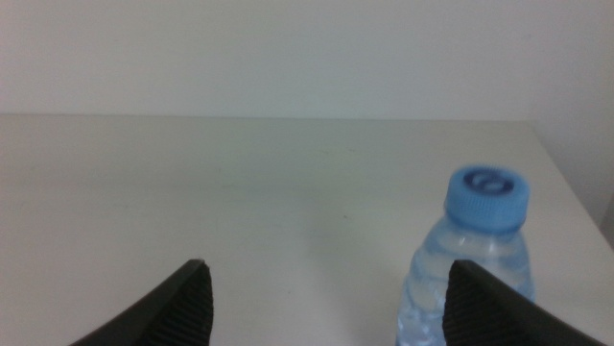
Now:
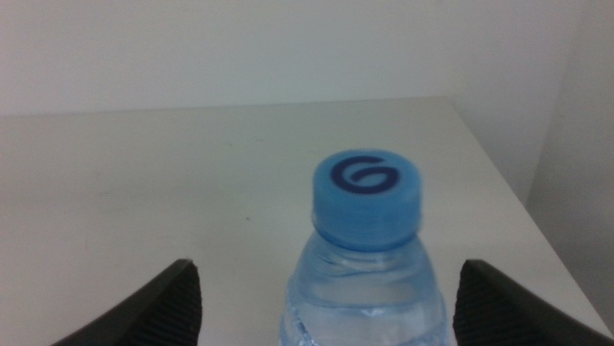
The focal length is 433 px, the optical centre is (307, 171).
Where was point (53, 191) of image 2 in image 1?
[184, 182]
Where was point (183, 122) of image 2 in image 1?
[284, 130]
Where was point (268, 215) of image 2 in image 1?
[363, 216]
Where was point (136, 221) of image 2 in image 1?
[253, 211]
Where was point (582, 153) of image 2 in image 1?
out of view
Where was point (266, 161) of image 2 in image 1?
[358, 170]
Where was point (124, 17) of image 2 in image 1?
[244, 39]
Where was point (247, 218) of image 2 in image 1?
[345, 217]
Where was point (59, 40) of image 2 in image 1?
[188, 56]
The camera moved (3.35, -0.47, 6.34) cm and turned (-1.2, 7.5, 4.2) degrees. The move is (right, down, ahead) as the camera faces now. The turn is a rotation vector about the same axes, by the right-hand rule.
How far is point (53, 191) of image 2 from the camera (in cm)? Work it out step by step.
In image 1: (184, 182)
Lens distortion: small
Corrected for the turn = (184, 182) rotated by (1.2, -7.5, -4.2) degrees = (121, 185)
Disparity in x = 121 - 53 = 68 px
Pixels from centre = 121 - 307 = -186 px
Depth = (focal length * move right - pixels from centre * move ahead) / disparity = (433 * 3.35 - (-186) * 6.34) / 68 = (1450.55 - (-1179.24)) / 68 = 2629.79 / 68 = 38.7 cm
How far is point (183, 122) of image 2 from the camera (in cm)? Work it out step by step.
In image 1: (284, 130)
Lens distortion: small
Corrected for the turn = (284, 130) rotated by (1.2, -7.5, -4.2) degrees = (223, 124)
Disparity in x = 223 - 183 = 40 px
Pixels from centre = 223 - 307 = -84 px
Depth = (focal length * move right - pixels from centre * move ahead) / disparity = (433 * 3.35 - (-84) * 6.34) / 40 = (1450.55 - (-532.56)) / 40 = 1983.11 / 40 = 49.6 cm
